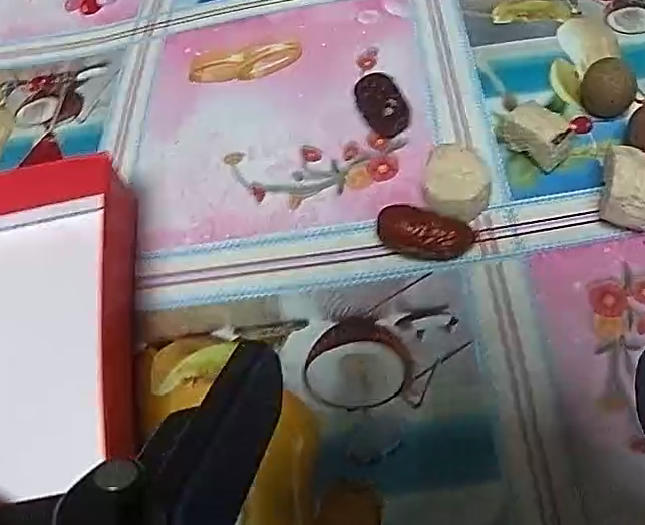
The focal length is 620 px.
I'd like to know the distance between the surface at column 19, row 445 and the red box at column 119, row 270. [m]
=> 0.070 metres
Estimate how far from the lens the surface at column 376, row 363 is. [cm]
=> 18.3 centimetres
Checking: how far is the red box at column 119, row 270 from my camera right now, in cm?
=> 19.9 centimetres
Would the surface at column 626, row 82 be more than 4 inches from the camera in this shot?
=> yes
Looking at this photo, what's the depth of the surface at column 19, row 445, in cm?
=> 18.3 centimetres
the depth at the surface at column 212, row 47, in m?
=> 0.272 metres
